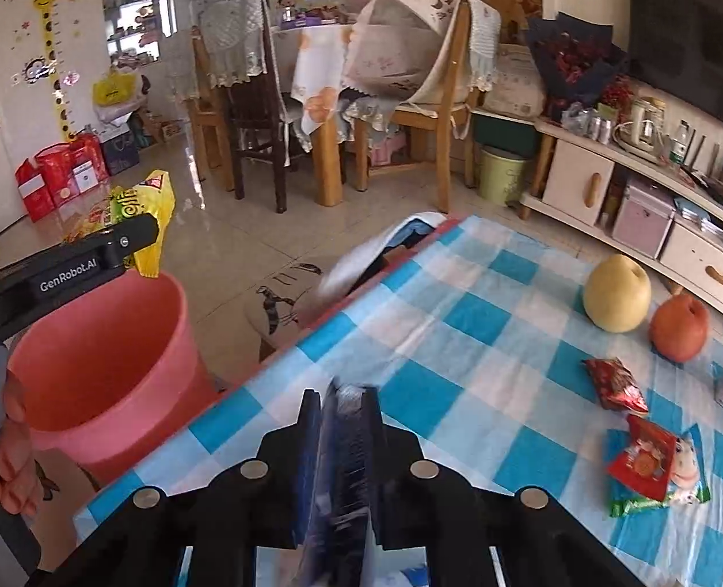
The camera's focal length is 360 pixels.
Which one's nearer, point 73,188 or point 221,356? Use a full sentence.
Comparing point 73,188 and point 221,356, the smaller distance from the camera belongs to point 221,356.
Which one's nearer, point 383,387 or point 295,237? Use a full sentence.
Comparing point 383,387 and point 295,237, the smaller distance from the camera belongs to point 383,387.
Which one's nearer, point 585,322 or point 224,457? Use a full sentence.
Comparing point 585,322 and point 224,457, the smaller distance from the camera belongs to point 224,457.
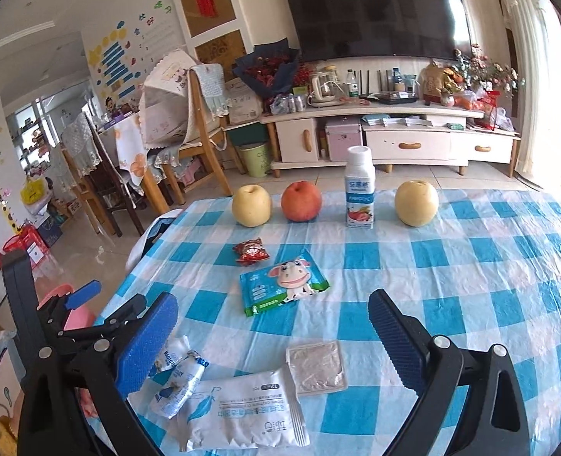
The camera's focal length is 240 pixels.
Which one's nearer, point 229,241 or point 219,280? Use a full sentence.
Comparing point 229,241 and point 219,280, the smaller distance from the camera belongs to point 219,280.
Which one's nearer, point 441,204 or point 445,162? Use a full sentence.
Comparing point 441,204 and point 445,162, the smaller distance from the camera belongs to point 441,204.
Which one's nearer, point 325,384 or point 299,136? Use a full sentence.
Comparing point 325,384 and point 299,136, the smaller distance from the camera belongs to point 325,384.
